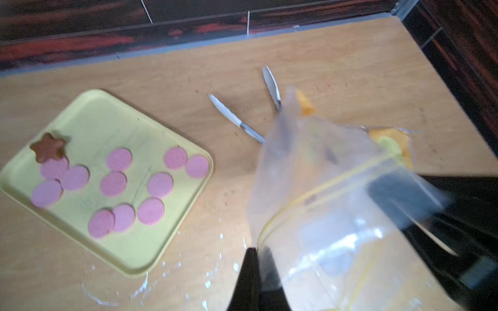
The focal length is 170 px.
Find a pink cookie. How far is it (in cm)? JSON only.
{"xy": [151, 211], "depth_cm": 30.2}
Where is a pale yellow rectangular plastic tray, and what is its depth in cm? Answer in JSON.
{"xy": [99, 124], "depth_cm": 34.1}
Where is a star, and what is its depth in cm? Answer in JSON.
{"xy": [47, 148], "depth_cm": 31.6}
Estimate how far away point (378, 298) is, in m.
0.30
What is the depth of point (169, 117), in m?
0.36
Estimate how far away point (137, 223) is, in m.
0.29
